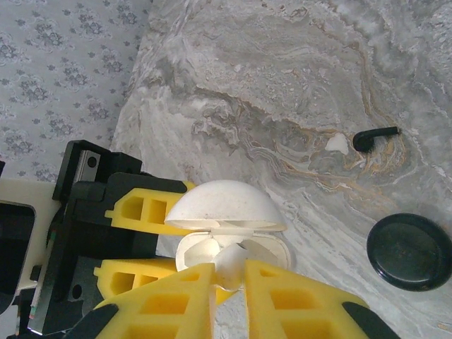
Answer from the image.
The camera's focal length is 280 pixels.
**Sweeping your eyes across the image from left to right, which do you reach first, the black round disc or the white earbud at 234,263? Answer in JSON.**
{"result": "the white earbud"}

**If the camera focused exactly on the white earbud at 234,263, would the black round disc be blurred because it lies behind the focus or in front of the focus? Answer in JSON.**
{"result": "behind the focus"}

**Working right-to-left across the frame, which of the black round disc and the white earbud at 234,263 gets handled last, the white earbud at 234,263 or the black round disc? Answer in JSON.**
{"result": "the white earbud"}

